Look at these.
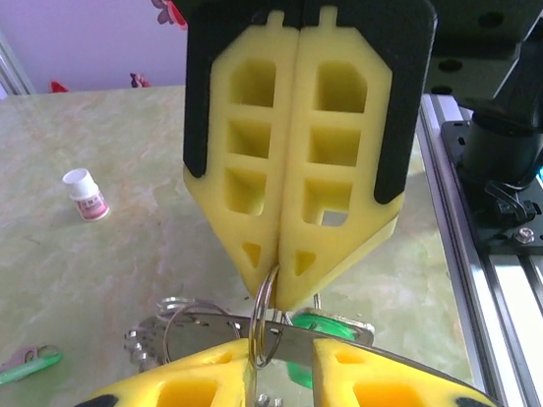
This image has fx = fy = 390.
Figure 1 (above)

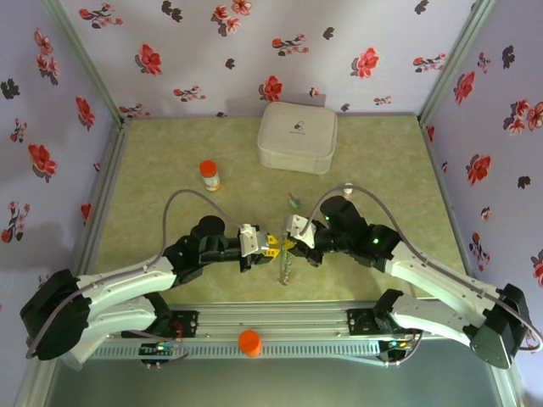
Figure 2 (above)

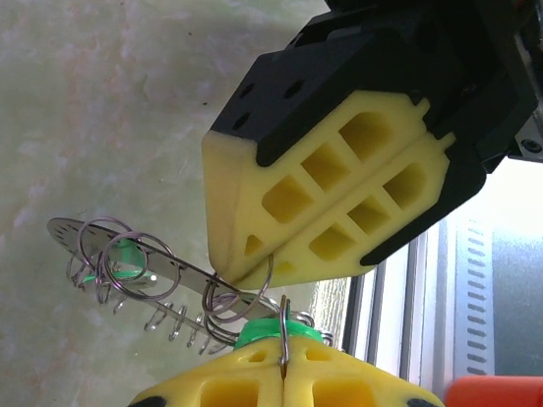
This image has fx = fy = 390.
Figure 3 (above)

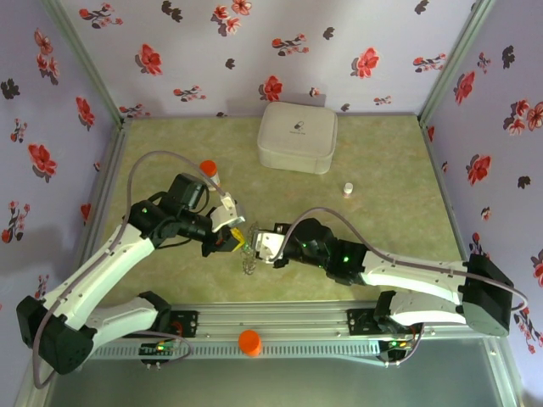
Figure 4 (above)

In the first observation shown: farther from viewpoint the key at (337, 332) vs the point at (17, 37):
the point at (17, 37)
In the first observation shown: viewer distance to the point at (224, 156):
8.9 cm
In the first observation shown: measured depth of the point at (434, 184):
38.6 cm
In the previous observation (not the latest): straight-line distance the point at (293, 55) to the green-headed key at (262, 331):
7.0 cm
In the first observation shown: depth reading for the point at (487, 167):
34.0 cm
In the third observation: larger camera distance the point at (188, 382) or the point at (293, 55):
the point at (293, 55)
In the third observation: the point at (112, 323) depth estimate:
27.2 cm
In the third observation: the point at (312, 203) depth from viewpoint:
9.1 cm
